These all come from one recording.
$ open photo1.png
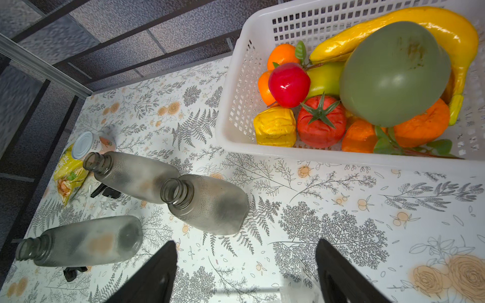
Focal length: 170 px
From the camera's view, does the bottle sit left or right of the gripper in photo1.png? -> left
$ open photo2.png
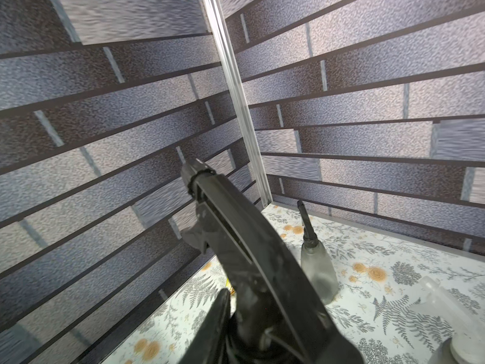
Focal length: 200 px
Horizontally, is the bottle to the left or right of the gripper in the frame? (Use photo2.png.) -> right
